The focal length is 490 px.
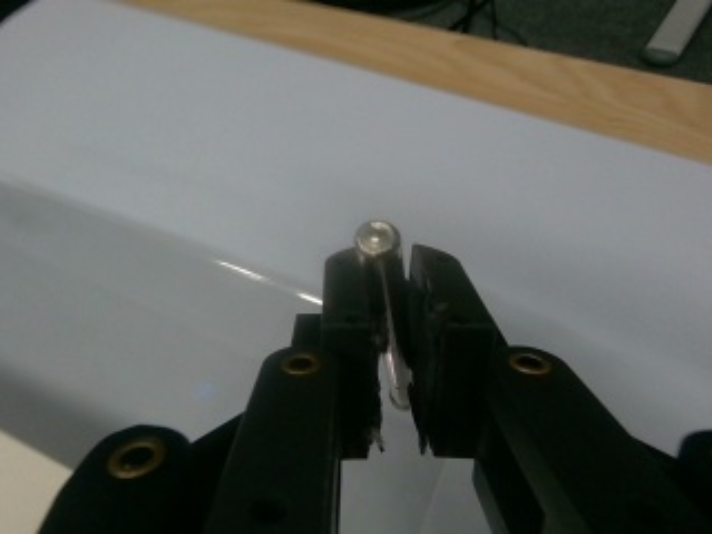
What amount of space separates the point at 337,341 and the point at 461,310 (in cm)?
2.1

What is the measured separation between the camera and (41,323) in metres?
0.190

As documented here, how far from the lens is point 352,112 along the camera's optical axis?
0.227 m

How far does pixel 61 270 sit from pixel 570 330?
0.665 ft

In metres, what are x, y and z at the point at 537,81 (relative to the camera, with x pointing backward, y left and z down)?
(-0.236, -0.088, -0.090)

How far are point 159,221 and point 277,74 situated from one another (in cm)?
10.2

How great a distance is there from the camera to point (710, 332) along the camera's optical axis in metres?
0.149

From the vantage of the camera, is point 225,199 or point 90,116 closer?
point 225,199

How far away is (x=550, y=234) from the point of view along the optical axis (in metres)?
0.176

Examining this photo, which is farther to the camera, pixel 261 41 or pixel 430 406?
pixel 261 41

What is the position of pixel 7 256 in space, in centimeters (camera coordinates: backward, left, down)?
(-21.4, 15.9, -0.5)

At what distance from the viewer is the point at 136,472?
0.055 metres

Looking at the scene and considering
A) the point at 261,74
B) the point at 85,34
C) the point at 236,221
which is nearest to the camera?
the point at 236,221

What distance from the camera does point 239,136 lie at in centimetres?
23.1

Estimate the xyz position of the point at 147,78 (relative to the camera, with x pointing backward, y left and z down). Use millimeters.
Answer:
(-271, 119, -107)

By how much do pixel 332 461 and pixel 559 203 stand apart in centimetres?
15.7

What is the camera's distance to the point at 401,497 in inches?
5.44

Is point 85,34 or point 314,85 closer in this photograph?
point 314,85

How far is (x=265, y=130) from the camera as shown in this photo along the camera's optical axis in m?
0.231

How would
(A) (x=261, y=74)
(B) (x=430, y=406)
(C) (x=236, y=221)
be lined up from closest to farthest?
1. (B) (x=430, y=406)
2. (C) (x=236, y=221)
3. (A) (x=261, y=74)

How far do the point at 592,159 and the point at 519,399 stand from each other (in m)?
0.156

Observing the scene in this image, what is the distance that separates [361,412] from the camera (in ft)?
0.260

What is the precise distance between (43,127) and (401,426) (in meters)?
0.255
